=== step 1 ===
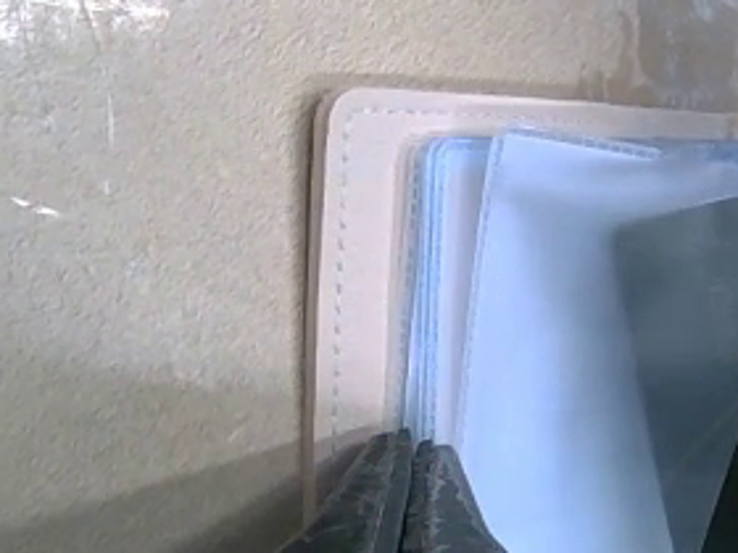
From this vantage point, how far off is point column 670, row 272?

7 in

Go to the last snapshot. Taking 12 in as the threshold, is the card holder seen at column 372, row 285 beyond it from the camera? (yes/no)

No

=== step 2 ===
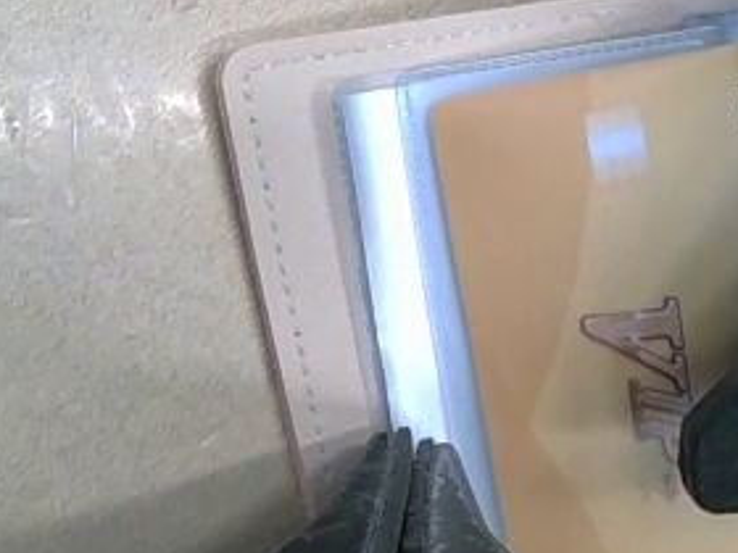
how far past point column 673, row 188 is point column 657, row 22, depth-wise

1 in

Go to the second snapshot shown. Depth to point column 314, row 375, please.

6 in

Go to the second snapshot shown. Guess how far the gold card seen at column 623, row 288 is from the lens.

6 in

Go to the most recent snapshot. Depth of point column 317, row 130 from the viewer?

6 in

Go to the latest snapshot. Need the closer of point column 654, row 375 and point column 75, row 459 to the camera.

Point column 75, row 459

